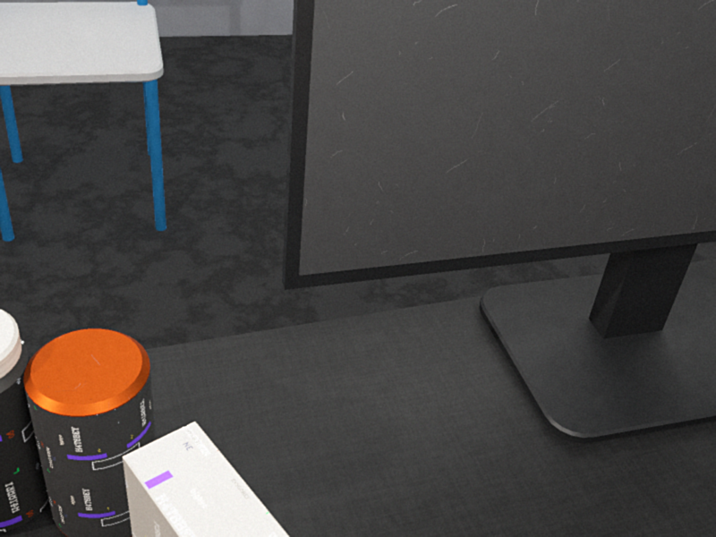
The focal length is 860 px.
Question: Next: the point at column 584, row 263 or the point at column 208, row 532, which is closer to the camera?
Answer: the point at column 208, row 532

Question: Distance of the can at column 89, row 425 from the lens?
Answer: 450mm

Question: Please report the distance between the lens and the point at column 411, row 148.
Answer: 512mm

